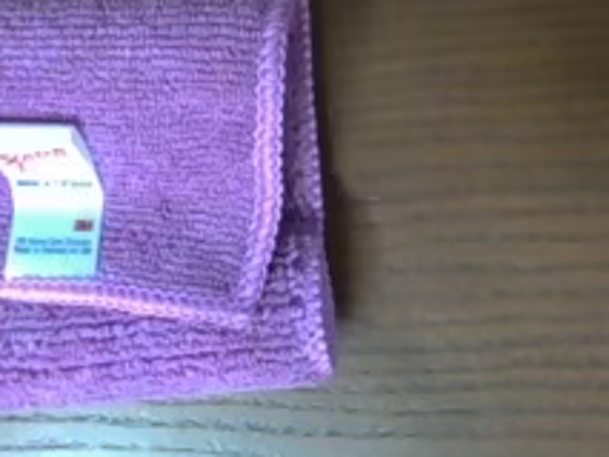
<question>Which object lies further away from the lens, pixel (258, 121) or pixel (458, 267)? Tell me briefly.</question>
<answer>Pixel (458, 267) is farther.</answer>
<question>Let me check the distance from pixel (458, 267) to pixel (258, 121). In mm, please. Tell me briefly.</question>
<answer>Looks like 57 mm.</answer>
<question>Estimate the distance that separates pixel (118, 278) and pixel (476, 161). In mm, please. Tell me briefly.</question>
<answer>Roughly 77 mm in a straight line.</answer>
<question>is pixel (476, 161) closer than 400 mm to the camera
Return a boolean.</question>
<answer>true</answer>
